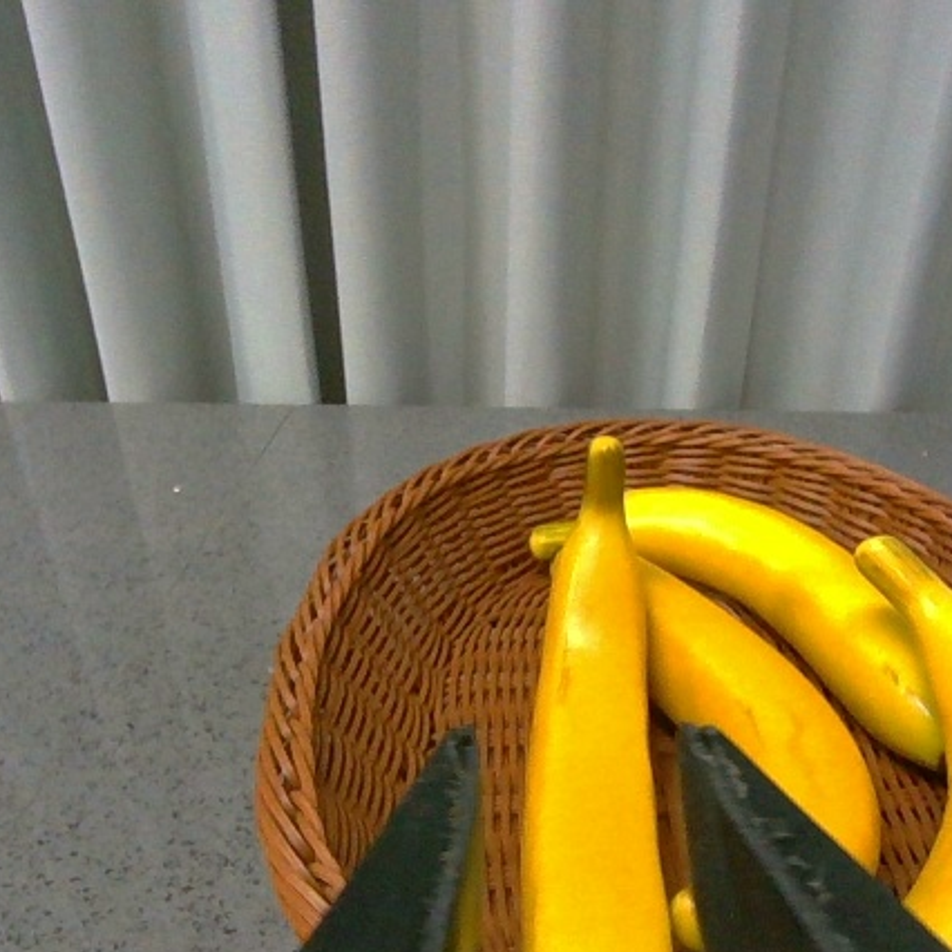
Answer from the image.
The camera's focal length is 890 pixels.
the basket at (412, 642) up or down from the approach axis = down
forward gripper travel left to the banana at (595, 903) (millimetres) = 62
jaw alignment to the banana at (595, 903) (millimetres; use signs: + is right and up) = [20, -106]
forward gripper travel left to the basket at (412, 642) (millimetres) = 202
